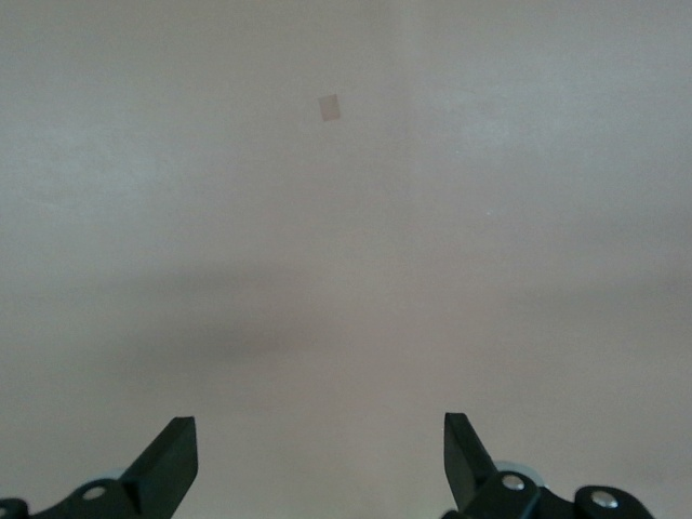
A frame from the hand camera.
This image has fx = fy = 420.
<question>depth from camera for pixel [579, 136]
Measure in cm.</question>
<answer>51.7 cm</answer>
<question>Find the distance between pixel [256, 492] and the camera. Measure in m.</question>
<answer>0.634 m</answer>
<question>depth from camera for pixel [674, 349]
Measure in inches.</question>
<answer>22.7 in</answer>
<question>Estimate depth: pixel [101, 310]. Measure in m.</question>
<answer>0.573 m</answer>
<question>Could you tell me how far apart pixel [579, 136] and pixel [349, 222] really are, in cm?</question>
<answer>30.5 cm</answer>
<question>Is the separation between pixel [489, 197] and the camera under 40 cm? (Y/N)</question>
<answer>N</answer>
